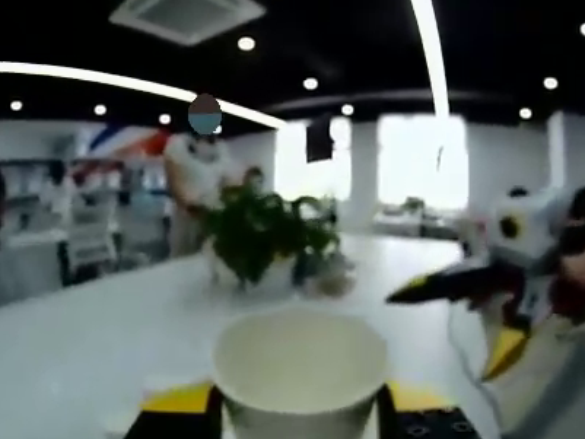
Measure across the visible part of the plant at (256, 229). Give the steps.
Actual size ~ 30.9 cm
Edge pixels: (214, 248), (318, 202)
Apparent size = sqrt((318 - 214)**2 + (248 - 202)**2) = 114 px
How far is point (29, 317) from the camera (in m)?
0.598
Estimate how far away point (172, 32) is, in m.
2.026
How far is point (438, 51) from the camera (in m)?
2.314
